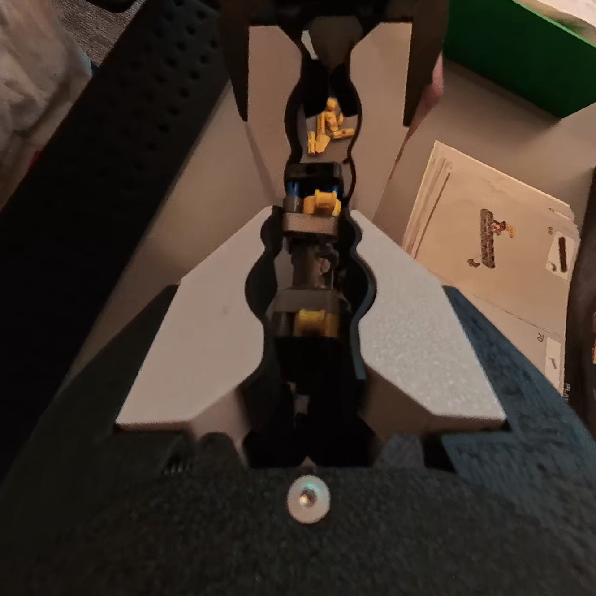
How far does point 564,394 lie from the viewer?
14.79 inches

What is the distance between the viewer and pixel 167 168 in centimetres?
32.8

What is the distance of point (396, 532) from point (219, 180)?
34.8 centimetres

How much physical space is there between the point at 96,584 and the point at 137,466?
0.052 feet

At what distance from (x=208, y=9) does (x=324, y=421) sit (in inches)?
16.08

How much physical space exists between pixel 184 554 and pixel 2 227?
0.345 meters

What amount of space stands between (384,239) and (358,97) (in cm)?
7.7

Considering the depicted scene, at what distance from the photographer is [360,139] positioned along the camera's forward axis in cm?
14.9

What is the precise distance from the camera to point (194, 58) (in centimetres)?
33.2

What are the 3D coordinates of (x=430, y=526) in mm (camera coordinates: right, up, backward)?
(17, -29, -51)

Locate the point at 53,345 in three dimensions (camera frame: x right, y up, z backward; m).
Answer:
(-0.193, -0.034, -0.305)

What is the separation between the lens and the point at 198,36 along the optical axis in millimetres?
334

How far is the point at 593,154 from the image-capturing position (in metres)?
0.430

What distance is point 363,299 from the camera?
9.9 cm

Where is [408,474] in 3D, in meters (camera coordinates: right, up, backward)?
(0.016, -0.025, -0.056)

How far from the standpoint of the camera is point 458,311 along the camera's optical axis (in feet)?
0.280

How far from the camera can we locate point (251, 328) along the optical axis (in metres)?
0.084
